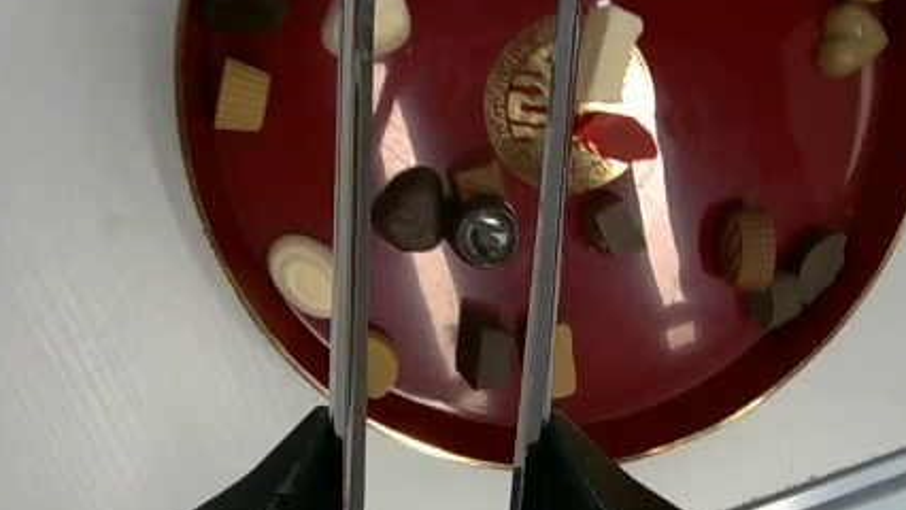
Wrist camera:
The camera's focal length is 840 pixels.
gripper opening for the dark chocolate at (407, 209) (cm)	2.8
Euclidean the dark chocolate at (407, 209)–the red plate at (753, 128) (cm)	15.4
